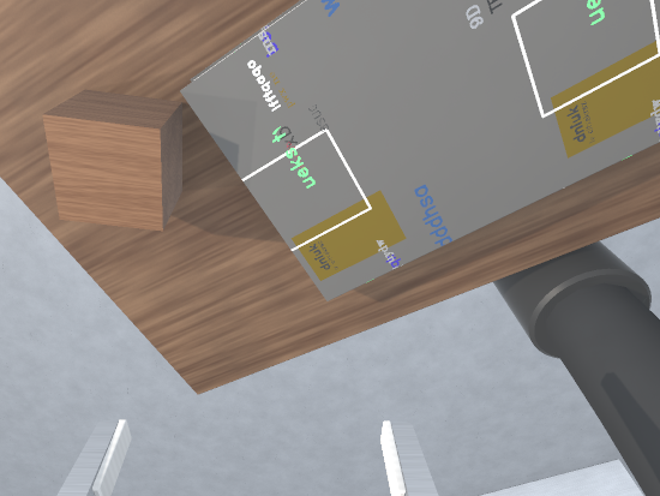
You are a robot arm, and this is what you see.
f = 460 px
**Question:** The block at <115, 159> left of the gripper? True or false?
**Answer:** True.

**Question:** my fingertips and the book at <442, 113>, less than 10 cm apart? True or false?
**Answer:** False.

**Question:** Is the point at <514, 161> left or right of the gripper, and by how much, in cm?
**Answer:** The left-right offset of the point at <514, 161> with respect to the end effector is 14.3 cm right.

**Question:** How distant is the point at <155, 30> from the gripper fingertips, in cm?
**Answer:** Right now, the point at <155, 30> is 24.9 cm from the gripper tips.

